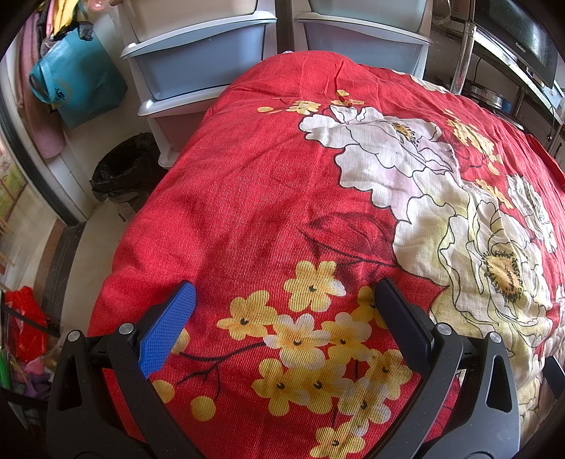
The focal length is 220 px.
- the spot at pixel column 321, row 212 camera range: 0.099 meters.
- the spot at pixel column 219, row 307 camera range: 0.085 meters.
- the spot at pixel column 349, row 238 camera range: 0.094 meters.
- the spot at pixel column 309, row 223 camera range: 0.097 meters.
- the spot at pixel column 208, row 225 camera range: 0.096 meters.
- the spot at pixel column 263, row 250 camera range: 0.092 meters.
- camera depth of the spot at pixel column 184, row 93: 0.344 meters.
